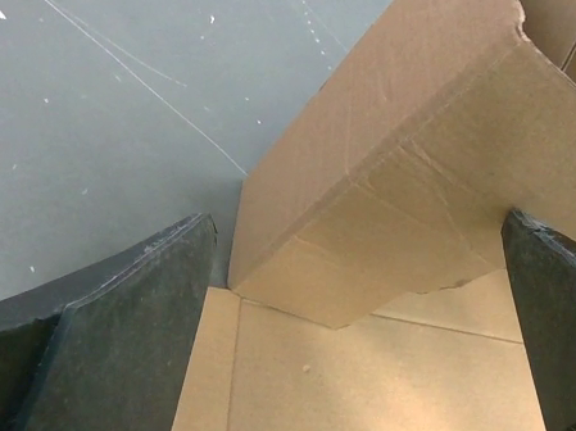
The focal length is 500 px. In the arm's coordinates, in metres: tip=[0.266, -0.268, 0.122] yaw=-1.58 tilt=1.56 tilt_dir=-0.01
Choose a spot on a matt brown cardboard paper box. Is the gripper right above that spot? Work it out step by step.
Matt brown cardboard paper box: pixel (490, 98)
Spot straight below the gripper: (227, 335)
Gap right in the image ≈ 0.005 m
Gap up in the image ≈ 0.009 m
Image right, in the arm's axes = (cos(yaw), sin(yaw)) = (cos(-1.58), sin(-1.58)) = (-0.009, -1.000)
Image up, in the arm's axes = (-sin(yaw), cos(yaw)) = (1.000, -0.009)
Move = gap right × image right + gap up × image up = 0.005 × (-0.009, -1.000) + 0.009 × (1.000, -0.009) = (0.009, -0.005) m
Target = tip + move = (0.266, -0.268) + (0.009, -0.005) = (0.275, -0.273) m
Distance to move = √(0.009² + (-0.005)²) = 0.010 m
Lined up (within 0.02 m)? 0.010 < 0.02, so yes
